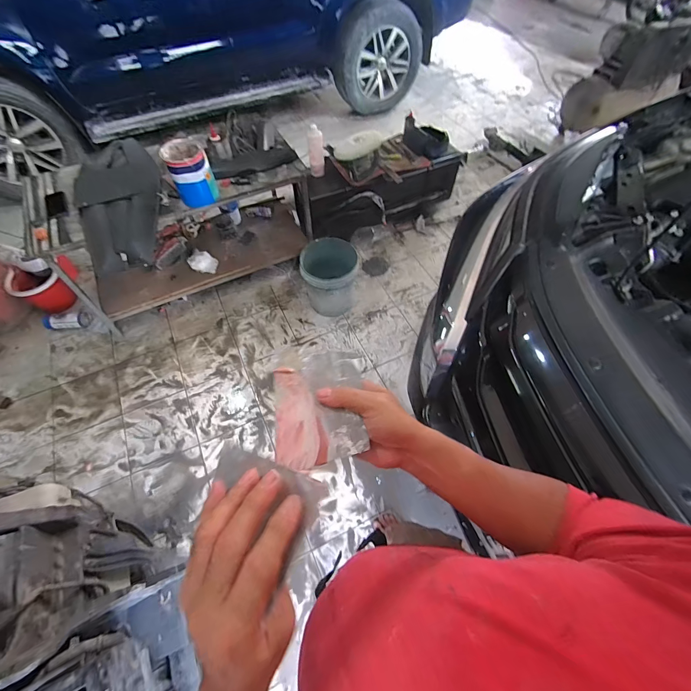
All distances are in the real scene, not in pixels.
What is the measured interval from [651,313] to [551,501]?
0.48m

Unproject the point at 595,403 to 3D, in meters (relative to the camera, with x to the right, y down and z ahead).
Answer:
(0.387, 0.090, 0.523)

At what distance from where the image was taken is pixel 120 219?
154.0 cm

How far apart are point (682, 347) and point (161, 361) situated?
2025 mm

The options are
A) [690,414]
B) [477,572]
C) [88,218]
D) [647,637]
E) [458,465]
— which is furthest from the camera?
[88,218]

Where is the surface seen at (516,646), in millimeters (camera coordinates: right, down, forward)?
(104, 184, 206)

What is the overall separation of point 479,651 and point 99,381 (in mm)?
2087

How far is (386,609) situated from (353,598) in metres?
0.07

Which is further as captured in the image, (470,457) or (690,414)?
(690,414)

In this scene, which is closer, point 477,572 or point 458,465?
point 477,572

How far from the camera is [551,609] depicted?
0.22 m

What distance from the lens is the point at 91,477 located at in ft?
4.86

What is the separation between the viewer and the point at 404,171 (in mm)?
2189

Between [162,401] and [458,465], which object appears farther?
[162,401]

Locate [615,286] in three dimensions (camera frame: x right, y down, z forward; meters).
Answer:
(0.518, -0.113, 0.647)

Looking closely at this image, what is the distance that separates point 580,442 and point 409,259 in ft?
6.08

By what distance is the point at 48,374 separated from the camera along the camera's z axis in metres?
1.85

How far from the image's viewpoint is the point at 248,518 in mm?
239

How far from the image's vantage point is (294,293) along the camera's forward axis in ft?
6.91

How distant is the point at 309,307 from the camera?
2019 mm

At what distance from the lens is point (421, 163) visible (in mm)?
2336

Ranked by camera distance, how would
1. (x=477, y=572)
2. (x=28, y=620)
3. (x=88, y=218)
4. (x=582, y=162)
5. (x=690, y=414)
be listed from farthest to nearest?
(x=88, y=218) → (x=582, y=162) → (x=28, y=620) → (x=690, y=414) → (x=477, y=572)

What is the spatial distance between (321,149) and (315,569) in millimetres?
2258
